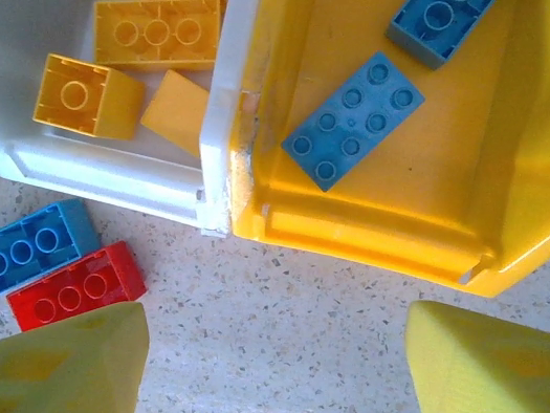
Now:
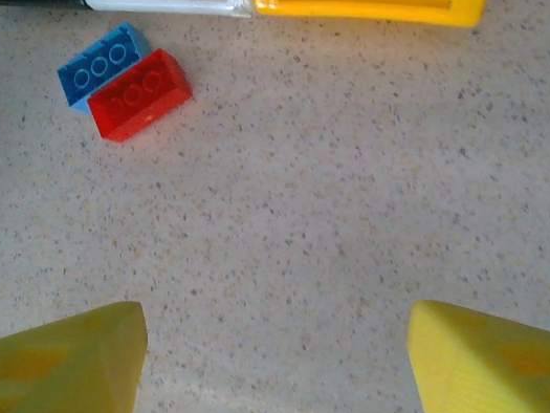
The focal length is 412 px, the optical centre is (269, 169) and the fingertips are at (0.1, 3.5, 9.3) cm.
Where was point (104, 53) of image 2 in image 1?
[28, 237]
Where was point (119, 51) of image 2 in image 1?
[49, 238]
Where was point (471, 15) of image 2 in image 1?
[490, 293]
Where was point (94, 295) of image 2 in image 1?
out of view
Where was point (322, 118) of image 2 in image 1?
[301, 337]
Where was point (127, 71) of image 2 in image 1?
[62, 268]
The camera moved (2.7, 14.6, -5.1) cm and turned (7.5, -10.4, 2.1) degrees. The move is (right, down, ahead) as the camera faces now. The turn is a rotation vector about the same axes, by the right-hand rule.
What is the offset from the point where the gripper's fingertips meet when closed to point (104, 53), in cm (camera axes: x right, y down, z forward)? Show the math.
Match in image 1: (28, 237)
Lens distortion: small
Without the rotation = (28, 237) rotated by (-7.5, 10.4, -2.1) degrees = (118, 293)
Disparity in y = 293 - 53 = 240 px
Pixels from centre = 293 - 169 = 124 px
Depth = (focal length × move down - pixels from centre × move ahead) / disparity = (412 × 14.6 - 124 × (-5.1)) / 240 = (6015.2 - (-632.4)) / 240 = 6647.6 / 240 = 27.7 cm
Right of the camera = (x - centre x) × depth / focal length = (104 - 269) × 27.7 / 412 = -11.1 cm
Down from the camera = (y - centre y) × depth / focal length = (53 - 169) × 27.7 / 412 = -7.8 cm
From the fingertips = (right, down, depth) - fingertips = (-11.1, -7.8, 27.7) - (0.1, 3.5, 9.3) = (-11.2, -11.3, 18.4) cm
Would the fingertips close on that exact spot? no
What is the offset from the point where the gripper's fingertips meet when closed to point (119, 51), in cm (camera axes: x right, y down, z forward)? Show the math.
Match in image 1: (49, 238)
Lens distortion: small
Without the rotation = (49, 238) rotated by (-7.5, 10.4, -2.1) degrees = (136, 294)
Disparity in y = 294 - 51 = 243 px
Pixels from centre = 294 - 169 = 125 px
Depth = (focal length × move down - pixels from centre × move ahead) / disparity = (412 × 14.6 - 125 × (-5.1)) / 243 = (6015.2 - (-637.5)) / 243 = 6652.7 / 243 = 27.4 cm
Right of the camera = (x - centre x) × depth / focal length = (119 - 269) × 27.4 / 412 = -10.0 cm
Down from the camera = (y - centre y) × depth / focal length = (51 - 169) × 27.4 / 412 = -7.8 cm
From the fingertips = (right, down, depth) - fingertips = (-10.0, -7.8, 27.4) - (0.1, 3.5, 9.3) = (-10.1, -11.3, 18.1) cm
Would the fingertips close on that exact spot? no
